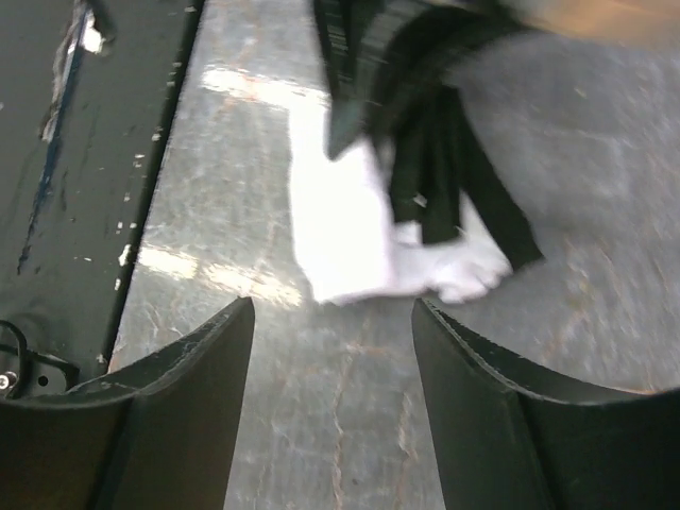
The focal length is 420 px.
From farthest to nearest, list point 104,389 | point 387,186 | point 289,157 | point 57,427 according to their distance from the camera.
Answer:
point 289,157, point 387,186, point 104,389, point 57,427

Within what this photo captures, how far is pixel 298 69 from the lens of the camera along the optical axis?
9.36 inches

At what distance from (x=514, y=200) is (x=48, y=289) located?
0.277 meters

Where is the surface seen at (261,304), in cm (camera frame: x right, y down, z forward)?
(-4.4, 2.8, 24.1)

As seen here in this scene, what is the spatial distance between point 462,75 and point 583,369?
0.585ft

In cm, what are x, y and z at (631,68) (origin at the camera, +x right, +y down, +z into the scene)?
(16.2, -10.3, 22.7)

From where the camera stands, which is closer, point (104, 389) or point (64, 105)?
point (104, 389)

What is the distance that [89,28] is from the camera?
0.793 ft

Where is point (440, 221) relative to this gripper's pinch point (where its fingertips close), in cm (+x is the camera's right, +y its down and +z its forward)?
(5.3, -3.8, 5.7)

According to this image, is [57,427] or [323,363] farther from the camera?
[323,363]

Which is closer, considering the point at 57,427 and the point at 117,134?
the point at 57,427

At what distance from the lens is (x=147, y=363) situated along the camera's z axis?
0.302ft

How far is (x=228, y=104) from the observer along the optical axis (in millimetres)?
241

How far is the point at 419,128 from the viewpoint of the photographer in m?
0.210

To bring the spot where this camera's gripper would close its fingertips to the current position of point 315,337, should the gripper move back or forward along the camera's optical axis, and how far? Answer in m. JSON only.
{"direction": "forward", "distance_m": 0.091}

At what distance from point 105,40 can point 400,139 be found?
0.184m

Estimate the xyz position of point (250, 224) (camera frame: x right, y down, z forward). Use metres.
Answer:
(-0.051, -0.018, 0.241)

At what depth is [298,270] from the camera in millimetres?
240

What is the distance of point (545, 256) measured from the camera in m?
0.231

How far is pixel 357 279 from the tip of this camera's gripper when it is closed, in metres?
0.045

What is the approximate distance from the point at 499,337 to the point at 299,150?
0.498 feet

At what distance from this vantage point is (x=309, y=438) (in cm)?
24.1

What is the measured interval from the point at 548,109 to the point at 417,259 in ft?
0.375

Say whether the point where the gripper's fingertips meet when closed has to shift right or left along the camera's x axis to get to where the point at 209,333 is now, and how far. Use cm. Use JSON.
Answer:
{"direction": "left", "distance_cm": 3.3}

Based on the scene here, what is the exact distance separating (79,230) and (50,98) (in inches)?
3.13

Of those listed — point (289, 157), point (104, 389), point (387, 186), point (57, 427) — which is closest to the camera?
point (57, 427)

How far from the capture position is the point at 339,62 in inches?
7.22
